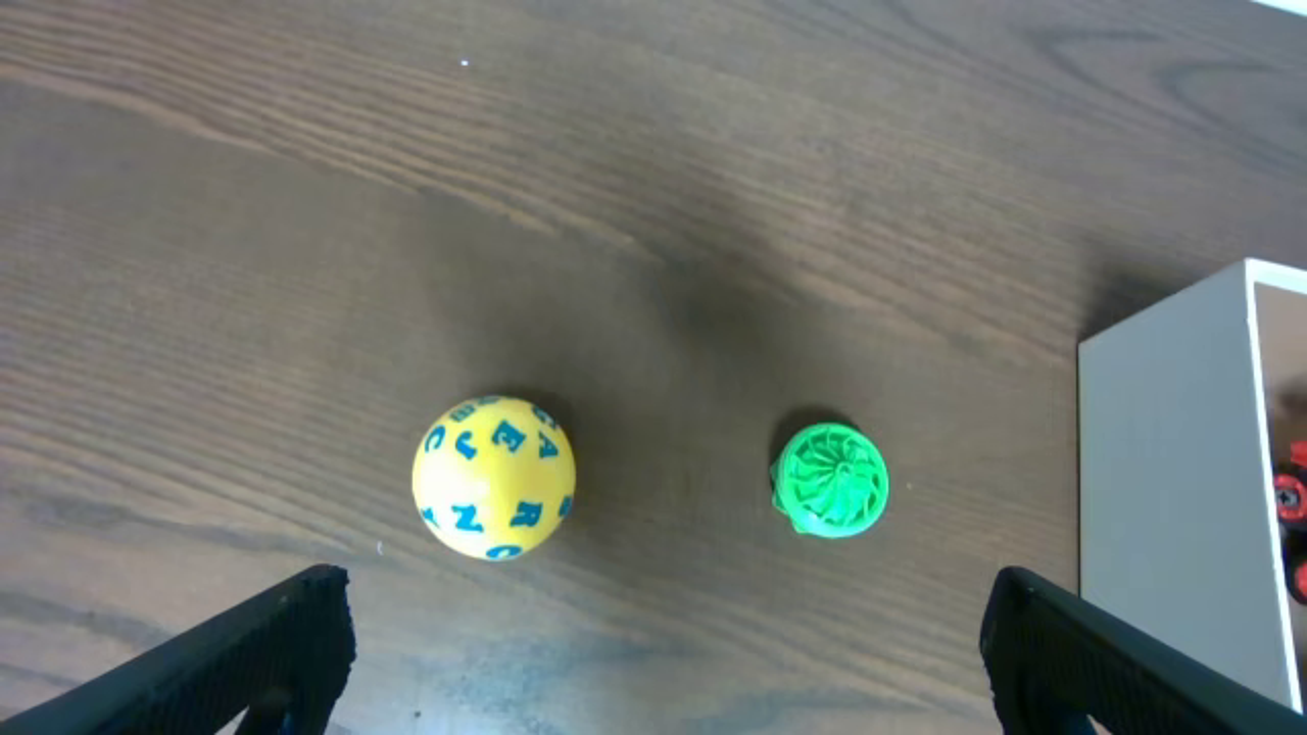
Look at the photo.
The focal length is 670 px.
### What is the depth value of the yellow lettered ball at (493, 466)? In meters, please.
0.25

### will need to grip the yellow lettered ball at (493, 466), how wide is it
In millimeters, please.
62

